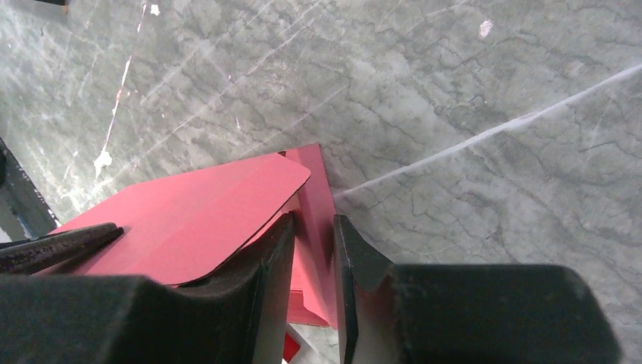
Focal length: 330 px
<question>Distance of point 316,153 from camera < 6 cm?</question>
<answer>No.</answer>
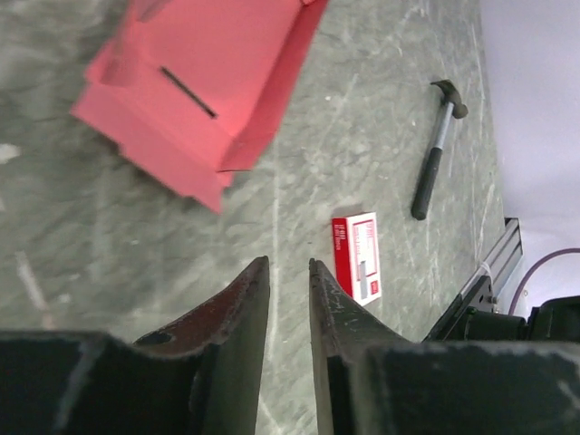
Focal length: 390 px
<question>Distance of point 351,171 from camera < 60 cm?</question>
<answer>Yes.</answer>
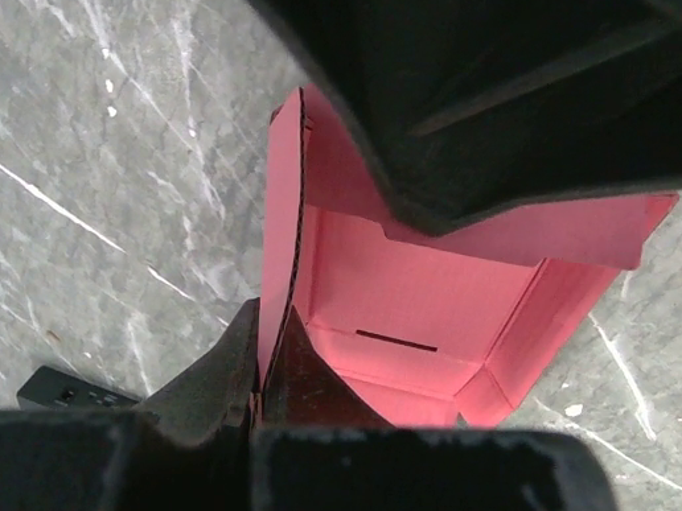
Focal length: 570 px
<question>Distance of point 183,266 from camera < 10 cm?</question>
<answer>No.</answer>
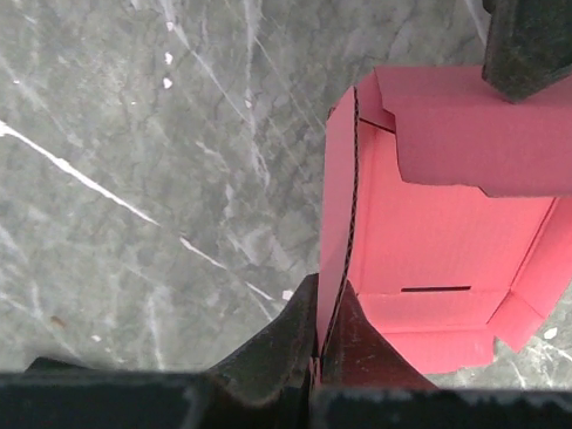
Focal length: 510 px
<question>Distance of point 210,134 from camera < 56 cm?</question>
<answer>Yes.</answer>
